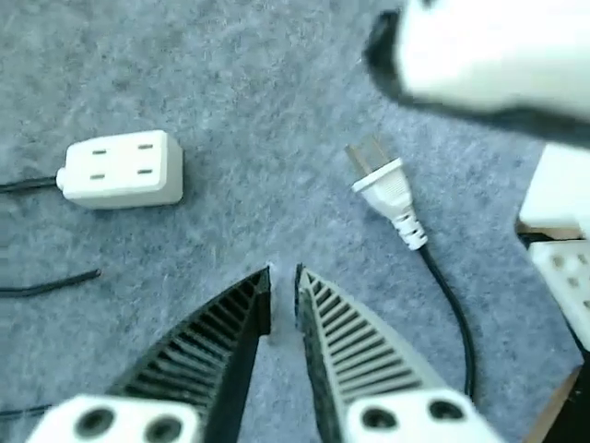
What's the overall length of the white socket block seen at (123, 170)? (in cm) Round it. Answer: 6
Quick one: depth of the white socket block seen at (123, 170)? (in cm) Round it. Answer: 18
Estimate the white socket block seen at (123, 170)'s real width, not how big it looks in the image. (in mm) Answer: 31
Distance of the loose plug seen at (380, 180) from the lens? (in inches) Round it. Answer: 7
